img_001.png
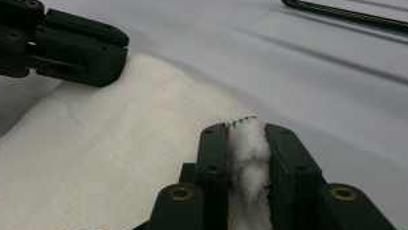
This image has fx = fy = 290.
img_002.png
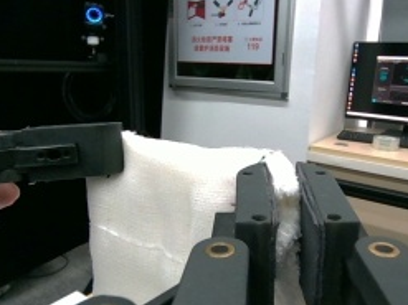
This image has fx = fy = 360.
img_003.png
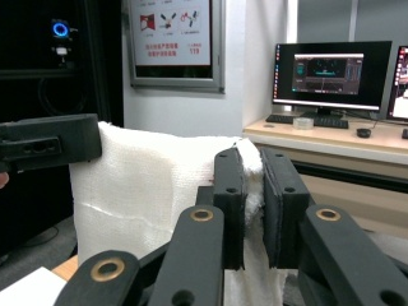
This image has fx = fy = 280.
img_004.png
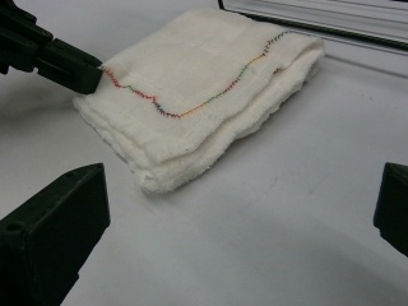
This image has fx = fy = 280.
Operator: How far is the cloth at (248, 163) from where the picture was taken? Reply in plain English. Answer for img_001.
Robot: Estimated at 8 cm.
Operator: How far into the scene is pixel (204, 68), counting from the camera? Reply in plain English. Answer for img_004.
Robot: Looks like 19 cm.
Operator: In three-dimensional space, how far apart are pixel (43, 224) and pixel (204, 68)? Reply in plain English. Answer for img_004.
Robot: 16 cm
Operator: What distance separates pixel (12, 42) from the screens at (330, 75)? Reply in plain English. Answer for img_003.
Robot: approx 155 cm
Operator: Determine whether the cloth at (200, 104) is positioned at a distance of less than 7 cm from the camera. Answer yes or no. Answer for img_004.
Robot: no
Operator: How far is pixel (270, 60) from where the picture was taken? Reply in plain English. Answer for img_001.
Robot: Looks like 14 cm.
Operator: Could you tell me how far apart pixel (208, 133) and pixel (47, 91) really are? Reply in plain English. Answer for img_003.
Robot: Approximately 83 cm.
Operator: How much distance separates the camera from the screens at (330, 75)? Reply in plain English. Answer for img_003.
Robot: It's 149 cm away.
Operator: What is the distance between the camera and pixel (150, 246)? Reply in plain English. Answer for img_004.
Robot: About 14 cm from the camera.
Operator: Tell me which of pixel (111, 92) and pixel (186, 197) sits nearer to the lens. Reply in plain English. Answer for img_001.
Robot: Looks like pixel (186, 197).
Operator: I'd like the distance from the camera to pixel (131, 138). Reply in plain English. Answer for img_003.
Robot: Close to 16 cm.
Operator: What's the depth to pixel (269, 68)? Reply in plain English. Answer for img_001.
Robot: Maybe 14 cm.
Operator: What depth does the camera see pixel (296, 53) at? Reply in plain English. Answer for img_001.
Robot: I'd say 14 cm.
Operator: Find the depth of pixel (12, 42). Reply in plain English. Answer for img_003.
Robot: It's roughly 126 cm from the lens.
